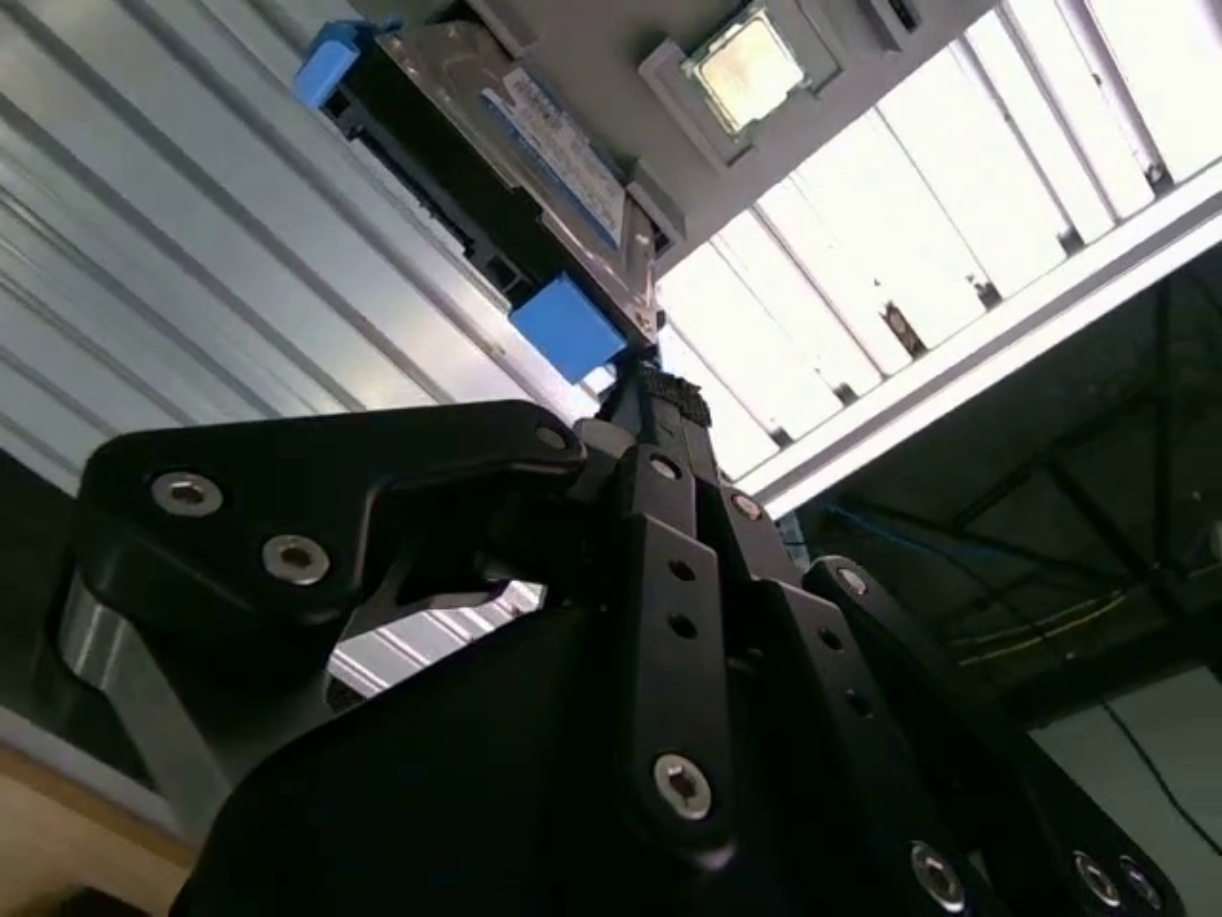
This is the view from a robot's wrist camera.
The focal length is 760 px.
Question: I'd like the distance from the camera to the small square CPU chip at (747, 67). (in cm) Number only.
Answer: 29.1

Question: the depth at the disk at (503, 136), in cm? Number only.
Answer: 20.3

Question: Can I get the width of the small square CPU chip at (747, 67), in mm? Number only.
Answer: 33

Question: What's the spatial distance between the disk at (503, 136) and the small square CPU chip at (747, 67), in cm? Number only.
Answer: 13.6

